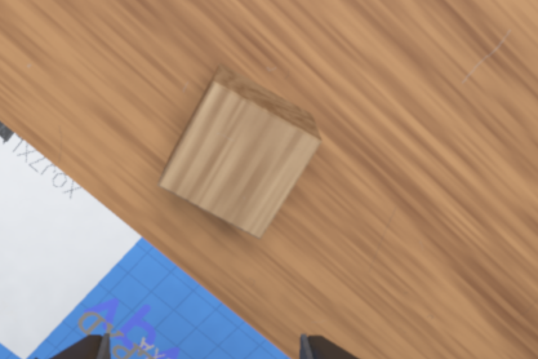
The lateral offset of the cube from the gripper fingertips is 1.1 cm to the right.
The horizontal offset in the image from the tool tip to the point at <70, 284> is 5.7 cm to the left.
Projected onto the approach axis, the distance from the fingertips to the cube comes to 10.4 cm.
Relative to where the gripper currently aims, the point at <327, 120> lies 4.5 cm to the right and 1.3 cm up.
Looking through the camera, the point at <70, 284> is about 27.5 cm away.
